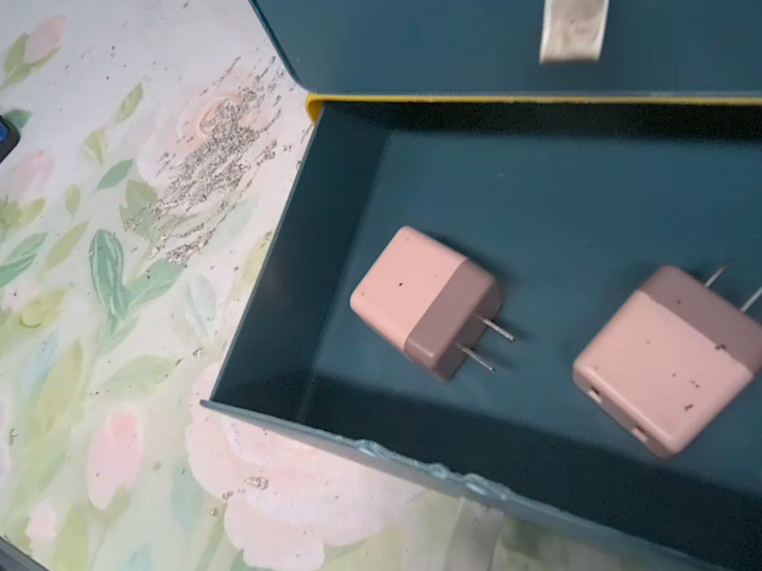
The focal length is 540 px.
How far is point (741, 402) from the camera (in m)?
0.18
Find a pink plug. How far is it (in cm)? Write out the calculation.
Position in the image: (431, 302)
Opposite edges: (374, 262), (479, 338)
Apparent size = √((479 − 374)² + (338 − 262)²) = 130 px
Real size ≈ 4.9 cm
Depth = focal length × real size / apparent size = 540 × 4.9 / 130 = 20.4 cm
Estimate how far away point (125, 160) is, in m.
0.34
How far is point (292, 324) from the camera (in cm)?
21.8
